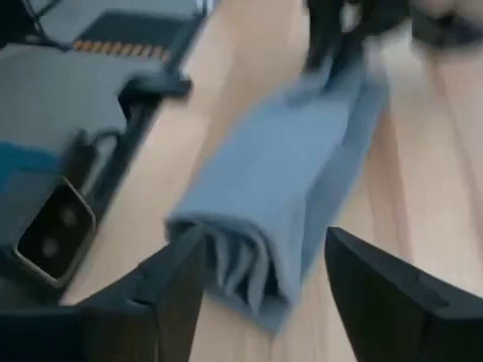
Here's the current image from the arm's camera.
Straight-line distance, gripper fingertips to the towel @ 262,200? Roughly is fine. around 52 millimeters
